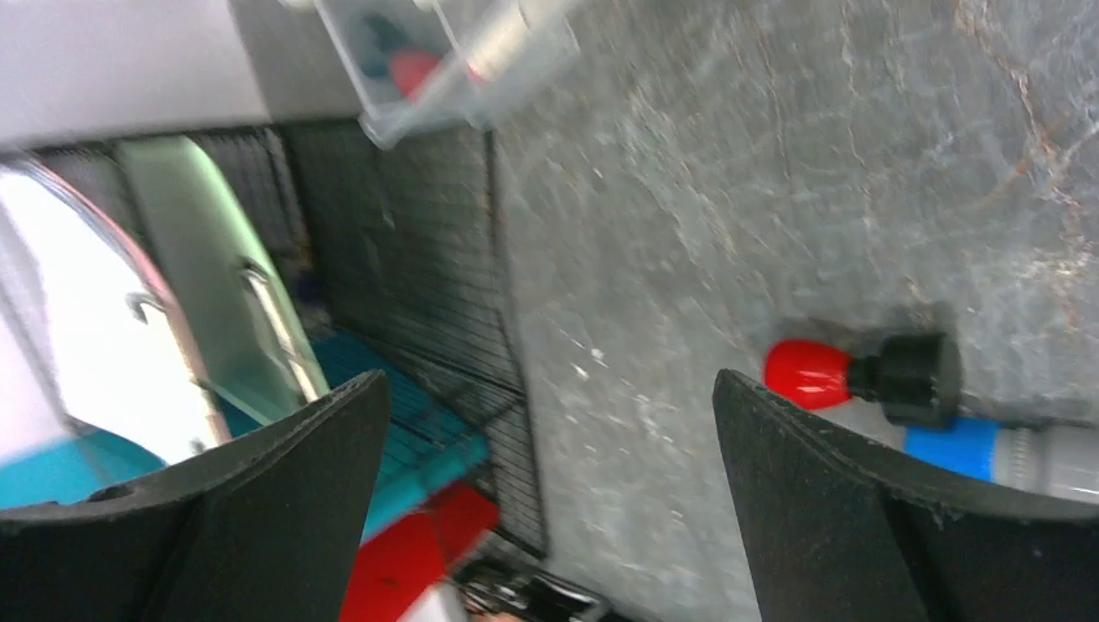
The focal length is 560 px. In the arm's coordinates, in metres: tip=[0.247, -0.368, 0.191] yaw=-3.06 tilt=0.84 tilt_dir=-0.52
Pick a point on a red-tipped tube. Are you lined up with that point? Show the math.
Red-tipped tube: pixel (894, 389)
Going straight down, the gripper lands at: (800, 232)
Gap right in the picture ≈ 0.060 m
Gap up in the picture ≈ -0.045 m
Picture right, in the arm's axes = (cos(yaw), sin(yaw)) = (cos(-3.06), sin(-3.06)) = (-0.997, -0.082)
Picture up, in the arm's axes = (-sin(yaw), cos(yaw)) = (0.082, -0.997)
Move = gap right × picture right + gap up × picture up = 0.060 × (-0.997, -0.082) + (-0.045) × (0.082, -0.997) = (-0.064, 0.040) m
Target = tip + move = (0.247, -0.368) + (-0.064, 0.040) = (0.183, -0.328) m
Length of the move = √((-0.064)² + 0.040²) = 0.075 m
Lined up (within 0.02 m)? 0.075 ≥ 0.02, so no
